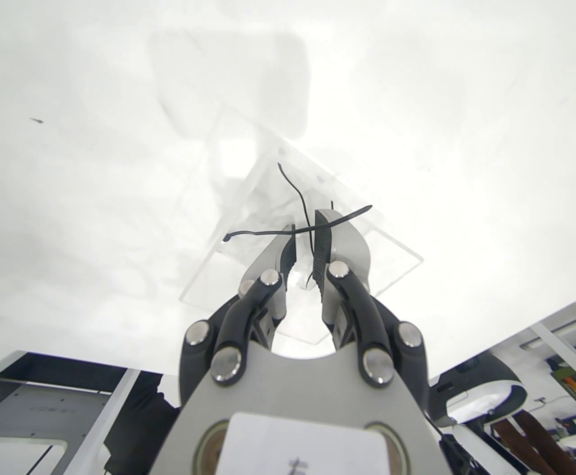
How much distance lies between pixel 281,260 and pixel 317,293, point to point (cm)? 9 cm
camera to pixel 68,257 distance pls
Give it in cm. 13 cm
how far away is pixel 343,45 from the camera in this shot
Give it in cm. 9 cm
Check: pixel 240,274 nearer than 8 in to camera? Yes
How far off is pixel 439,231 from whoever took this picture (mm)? 148 mm
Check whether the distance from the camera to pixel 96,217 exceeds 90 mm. Yes
